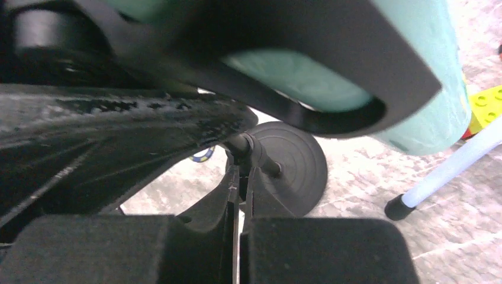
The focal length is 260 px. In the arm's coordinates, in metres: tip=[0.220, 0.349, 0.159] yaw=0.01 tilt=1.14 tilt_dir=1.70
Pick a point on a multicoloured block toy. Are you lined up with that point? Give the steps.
Multicoloured block toy: pixel (485, 100)
Spot straight below the gripper: (245, 173)
Offset right in the image ~ 0.186 m
Offset up in the image ~ 0.070 m
Image right, in the arm's axes = (cos(yaw), sin(yaw)) = (cos(0.01), sin(0.01)) = (1.000, 0.010)
Image up, in the arm's axes = (-sin(yaw), cos(yaw)) = (-0.010, 1.000)
Move = offset right * image right + offset up * image up = 0.186 * (1.000, 0.010) + 0.070 * (-0.010, 1.000) = (0.185, 0.072) m
New position = tip + move = (0.220, 0.349) + (0.185, 0.072) = (0.405, 0.421) m
Distance to move = sqrt(0.185**2 + 0.072**2) = 0.199 m
Lined up (within 0.02 m)? 0.199 >= 0.02, so no
